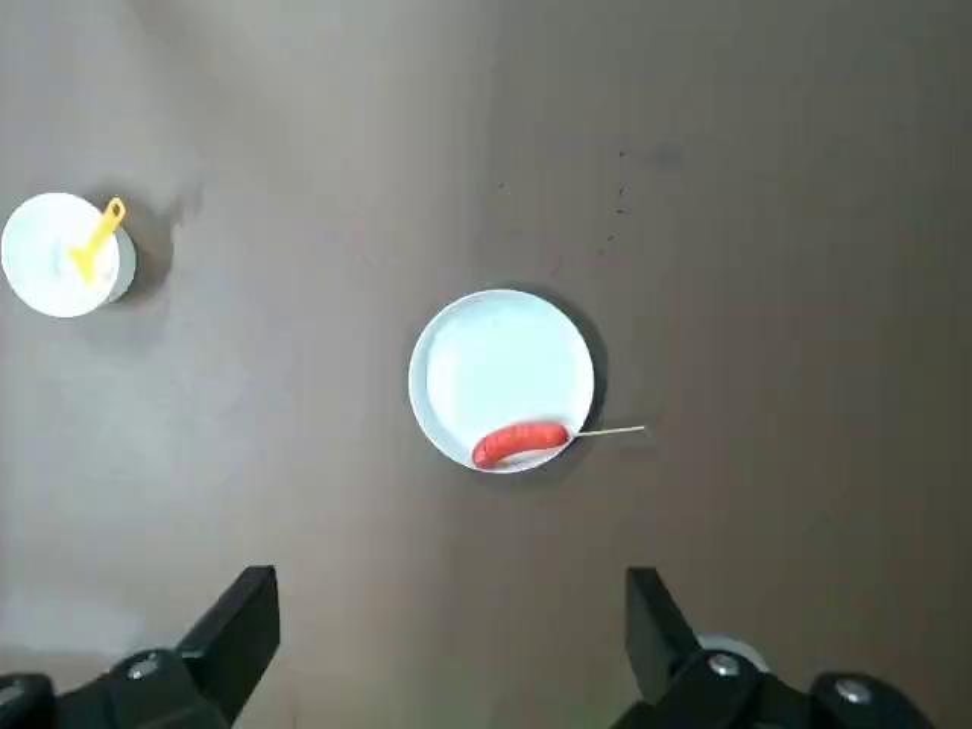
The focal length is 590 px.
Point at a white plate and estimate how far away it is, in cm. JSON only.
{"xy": [501, 357], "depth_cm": 59.7}
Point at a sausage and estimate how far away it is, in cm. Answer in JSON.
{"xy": [541, 433], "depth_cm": 57.9}
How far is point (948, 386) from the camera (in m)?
0.582
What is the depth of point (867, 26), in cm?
55.1
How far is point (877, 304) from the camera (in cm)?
57.8
